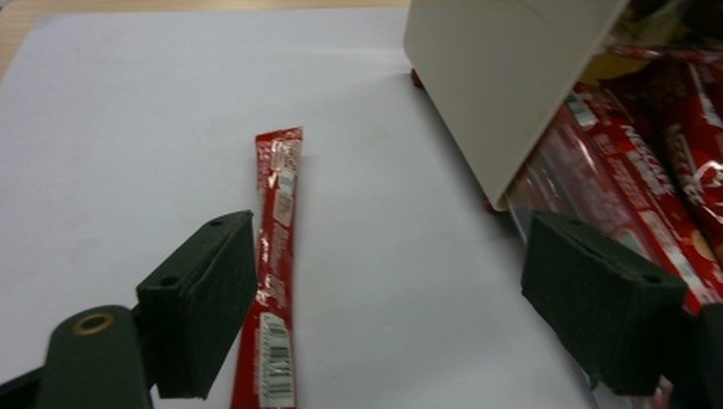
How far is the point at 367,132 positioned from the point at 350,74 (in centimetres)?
6.7

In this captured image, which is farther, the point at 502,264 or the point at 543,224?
the point at 502,264

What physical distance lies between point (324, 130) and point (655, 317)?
0.664 ft

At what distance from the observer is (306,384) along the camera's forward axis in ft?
0.474

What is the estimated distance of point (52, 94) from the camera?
0.232 meters

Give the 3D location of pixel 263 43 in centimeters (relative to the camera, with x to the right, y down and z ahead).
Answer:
(-7.9, -13.0, 29.8)

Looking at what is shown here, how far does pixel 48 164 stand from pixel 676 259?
0.289 m

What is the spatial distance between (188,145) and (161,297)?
6.97 inches

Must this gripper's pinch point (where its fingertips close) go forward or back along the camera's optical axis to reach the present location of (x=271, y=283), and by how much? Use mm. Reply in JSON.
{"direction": "forward", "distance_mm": 38}

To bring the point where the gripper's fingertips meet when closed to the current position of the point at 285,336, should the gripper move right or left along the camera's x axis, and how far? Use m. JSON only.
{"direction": "left", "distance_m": 0.039}

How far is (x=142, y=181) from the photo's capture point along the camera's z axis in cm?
19.8

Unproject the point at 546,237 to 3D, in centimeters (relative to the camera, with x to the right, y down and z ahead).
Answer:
(4.4, 0.8, 8.7)

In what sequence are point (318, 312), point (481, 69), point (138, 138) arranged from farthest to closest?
point (138, 138)
point (481, 69)
point (318, 312)

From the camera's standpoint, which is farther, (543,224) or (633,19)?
(633,19)

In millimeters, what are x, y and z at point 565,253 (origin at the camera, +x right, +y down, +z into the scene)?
(45, 11, 81)

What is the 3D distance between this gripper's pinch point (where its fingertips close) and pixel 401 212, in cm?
9.1

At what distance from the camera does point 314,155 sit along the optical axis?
22.3 centimetres

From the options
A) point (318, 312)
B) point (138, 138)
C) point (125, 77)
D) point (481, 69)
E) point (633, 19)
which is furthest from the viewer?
point (125, 77)

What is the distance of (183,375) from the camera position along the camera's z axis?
0.215 feet

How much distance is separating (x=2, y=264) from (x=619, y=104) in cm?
30.2

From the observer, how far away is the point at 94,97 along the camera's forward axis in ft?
0.772

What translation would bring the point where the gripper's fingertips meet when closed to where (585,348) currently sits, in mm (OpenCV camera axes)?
(36, 22, -38)

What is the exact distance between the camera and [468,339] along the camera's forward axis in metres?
0.163

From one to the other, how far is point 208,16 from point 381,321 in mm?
296

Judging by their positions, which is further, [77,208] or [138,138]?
[138,138]

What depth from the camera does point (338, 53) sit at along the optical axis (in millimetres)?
299

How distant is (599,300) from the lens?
0.236 feet
